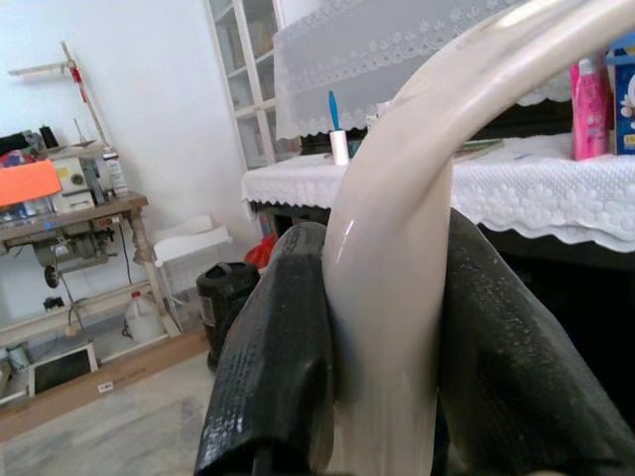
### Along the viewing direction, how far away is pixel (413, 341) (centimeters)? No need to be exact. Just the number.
7

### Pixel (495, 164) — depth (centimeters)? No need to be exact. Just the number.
73

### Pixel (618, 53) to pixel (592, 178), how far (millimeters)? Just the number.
191

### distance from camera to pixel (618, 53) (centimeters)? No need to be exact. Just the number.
58

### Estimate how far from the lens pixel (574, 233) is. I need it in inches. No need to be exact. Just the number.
24

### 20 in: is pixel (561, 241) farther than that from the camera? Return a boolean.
true

